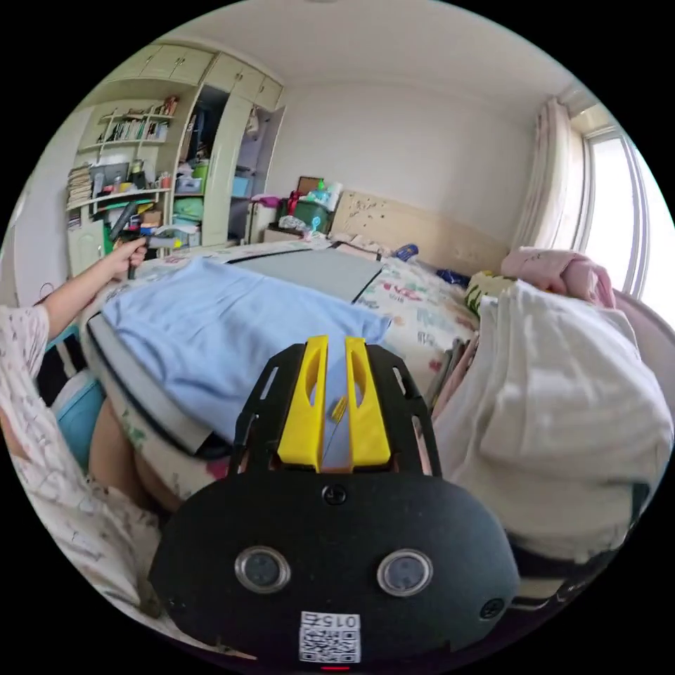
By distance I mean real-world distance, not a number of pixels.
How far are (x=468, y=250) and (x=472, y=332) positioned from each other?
217.2cm

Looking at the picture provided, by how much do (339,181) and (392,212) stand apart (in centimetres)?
93.8

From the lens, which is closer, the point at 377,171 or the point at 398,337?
the point at 398,337

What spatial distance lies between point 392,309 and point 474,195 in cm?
273.7

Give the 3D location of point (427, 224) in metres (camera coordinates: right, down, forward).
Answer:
(1.223, -1.556, 2.215)

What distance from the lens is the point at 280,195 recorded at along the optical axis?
2651mm

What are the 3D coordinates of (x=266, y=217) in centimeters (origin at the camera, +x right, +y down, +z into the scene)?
(-101.1, -180.4, 246.6)

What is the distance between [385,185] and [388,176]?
0.143 meters

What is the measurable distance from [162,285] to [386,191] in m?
2.899

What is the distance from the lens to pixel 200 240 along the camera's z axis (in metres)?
2.431

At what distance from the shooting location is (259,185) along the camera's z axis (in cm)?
266.3

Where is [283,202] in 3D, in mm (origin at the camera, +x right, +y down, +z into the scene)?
(-765, -2002, 2387)

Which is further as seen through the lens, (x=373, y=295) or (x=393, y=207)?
(x=393, y=207)

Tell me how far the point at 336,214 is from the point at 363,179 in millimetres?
661

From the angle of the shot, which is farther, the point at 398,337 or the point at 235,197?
the point at 235,197

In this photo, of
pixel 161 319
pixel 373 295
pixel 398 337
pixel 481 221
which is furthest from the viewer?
pixel 481 221

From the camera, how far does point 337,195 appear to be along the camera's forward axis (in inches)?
94.59

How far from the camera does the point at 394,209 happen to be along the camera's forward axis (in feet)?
7.480

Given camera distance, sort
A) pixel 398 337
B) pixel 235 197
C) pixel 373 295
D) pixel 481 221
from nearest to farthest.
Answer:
pixel 398 337
pixel 373 295
pixel 481 221
pixel 235 197

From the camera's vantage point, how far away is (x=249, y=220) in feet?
8.331

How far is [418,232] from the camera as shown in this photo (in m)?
2.282

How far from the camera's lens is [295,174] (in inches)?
97.00

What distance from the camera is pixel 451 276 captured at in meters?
1.911
